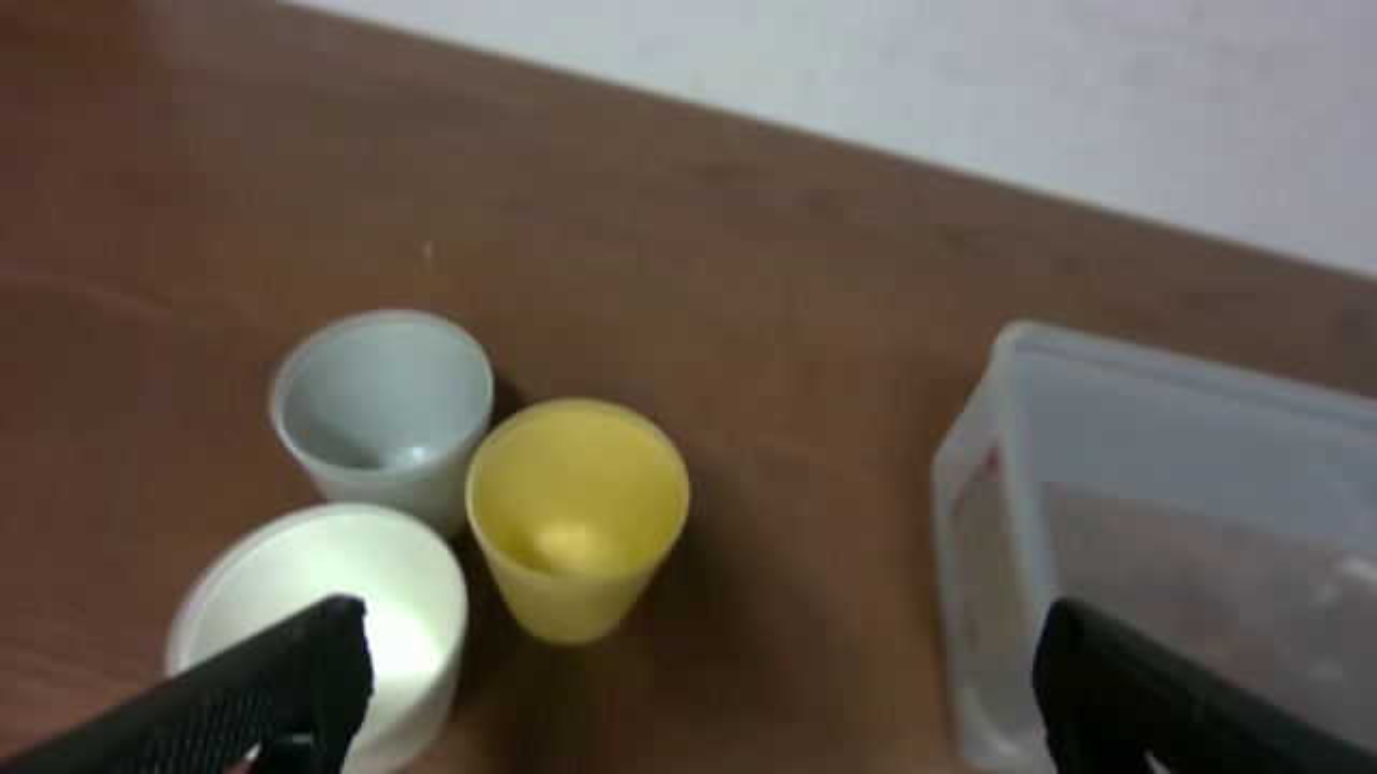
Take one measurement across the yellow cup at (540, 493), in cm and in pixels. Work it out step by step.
Physical size ~ 7.7 cm
Edge pixels: (478, 451), (654, 571)
Apparent size = sqrt((654 - 478)**2 + (571 - 451)**2) = 213 px
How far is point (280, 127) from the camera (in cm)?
47.7
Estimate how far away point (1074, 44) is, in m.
0.506
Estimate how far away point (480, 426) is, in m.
0.264
